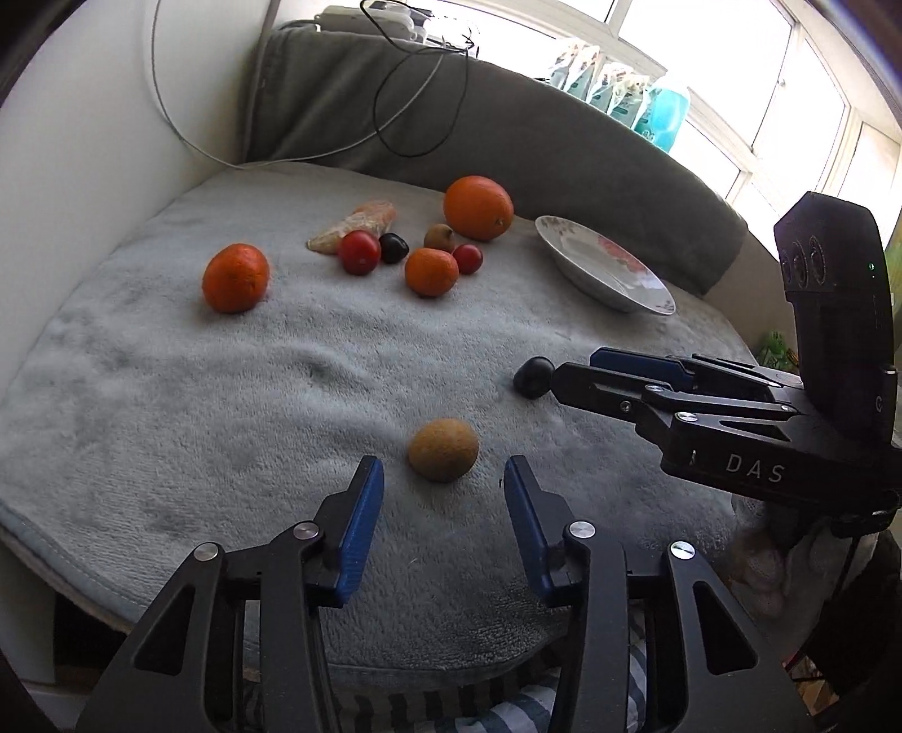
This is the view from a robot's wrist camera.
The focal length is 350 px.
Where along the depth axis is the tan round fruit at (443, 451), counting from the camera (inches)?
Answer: Somewhere near 5.1 inches.
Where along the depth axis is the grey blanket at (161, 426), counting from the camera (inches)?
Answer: Somewhere near 4.2 inches.
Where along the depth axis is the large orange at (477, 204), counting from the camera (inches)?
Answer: Somewhere near 11.1 inches.
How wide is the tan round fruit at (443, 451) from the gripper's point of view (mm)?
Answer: I'd put it at 27 millimetres.
